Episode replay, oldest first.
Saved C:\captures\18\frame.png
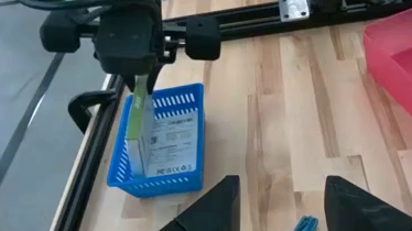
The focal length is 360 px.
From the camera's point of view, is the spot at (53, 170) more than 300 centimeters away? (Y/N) N
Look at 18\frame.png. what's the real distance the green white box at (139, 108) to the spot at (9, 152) Looks like 184.5 centimeters.
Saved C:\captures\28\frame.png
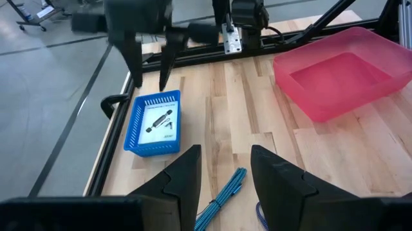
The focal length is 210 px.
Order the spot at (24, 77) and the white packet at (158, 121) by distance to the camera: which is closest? It's the white packet at (158, 121).
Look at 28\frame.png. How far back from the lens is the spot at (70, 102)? It's roughly 213.3 centimeters from the lens.
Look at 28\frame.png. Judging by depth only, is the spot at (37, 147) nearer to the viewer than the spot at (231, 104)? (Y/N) N
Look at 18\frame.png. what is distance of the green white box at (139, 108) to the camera It's 45.0 centimeters away.
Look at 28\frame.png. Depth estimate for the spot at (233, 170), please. Roughly 41.5 centimeters from the viewpoint.
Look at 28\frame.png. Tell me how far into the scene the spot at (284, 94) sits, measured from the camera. It's about 52.1 centimeters away.
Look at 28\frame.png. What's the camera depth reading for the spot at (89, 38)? The camera is 308.5 centimeters from the spot at (89, 38).
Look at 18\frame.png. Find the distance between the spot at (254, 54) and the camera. It's 62.3 centimeters away.
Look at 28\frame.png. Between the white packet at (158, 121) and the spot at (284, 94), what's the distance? About 31.6 centimeters apart.
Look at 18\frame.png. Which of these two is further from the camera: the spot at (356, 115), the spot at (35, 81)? It's the spot at (35, 81).
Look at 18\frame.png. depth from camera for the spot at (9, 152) I'd estimate 201.8 centimeters.
